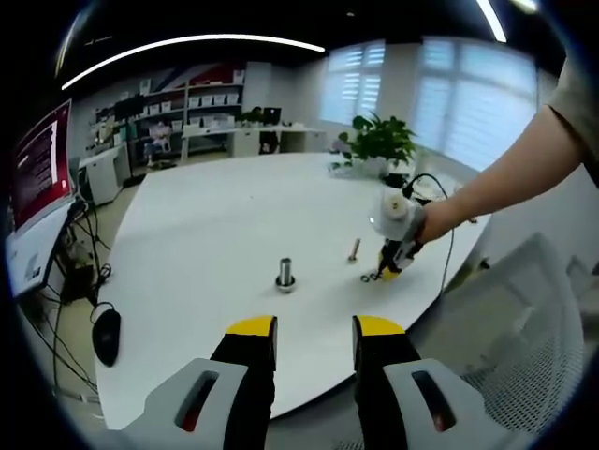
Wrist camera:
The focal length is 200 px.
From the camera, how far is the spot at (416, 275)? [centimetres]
41.2 centimetres

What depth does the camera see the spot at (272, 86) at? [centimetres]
416.1 centimetres

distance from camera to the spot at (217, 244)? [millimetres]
425 millimetres

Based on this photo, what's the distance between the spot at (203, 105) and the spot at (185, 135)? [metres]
2.407 metres

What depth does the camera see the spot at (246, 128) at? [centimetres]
262.0 centimetres

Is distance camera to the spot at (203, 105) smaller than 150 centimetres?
no

